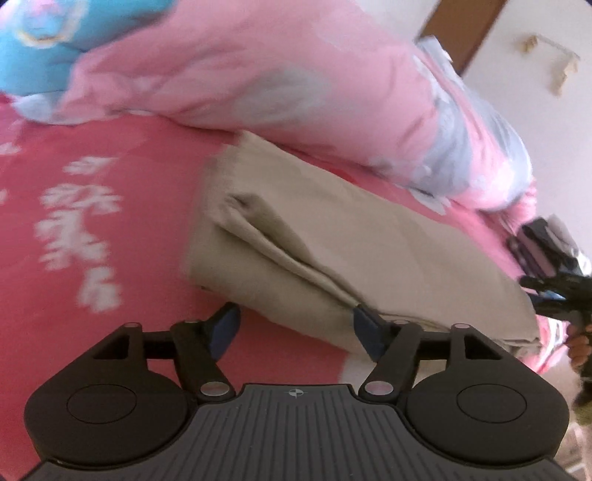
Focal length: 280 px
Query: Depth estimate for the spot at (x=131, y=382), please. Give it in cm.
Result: Looks like 5.7cm.
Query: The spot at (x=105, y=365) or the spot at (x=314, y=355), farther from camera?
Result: The spot at (x=314, y=355) is further.
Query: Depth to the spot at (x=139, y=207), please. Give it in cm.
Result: Approximately 19.5cm.
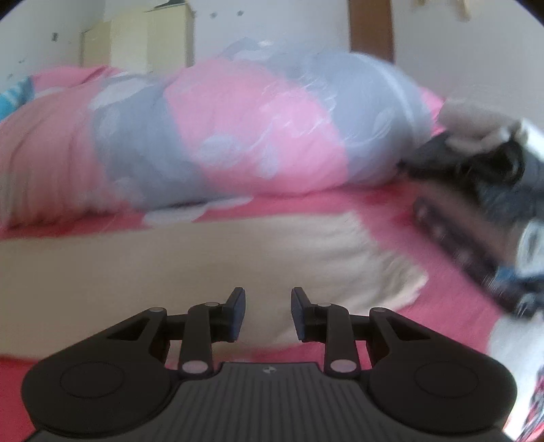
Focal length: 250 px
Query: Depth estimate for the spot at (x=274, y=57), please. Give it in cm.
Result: Looks like 40.6cm.
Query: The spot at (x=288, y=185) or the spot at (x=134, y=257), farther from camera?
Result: The spot at (x=288, y=185) is further.
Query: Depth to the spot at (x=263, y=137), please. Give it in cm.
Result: Approximately 33.3cm.
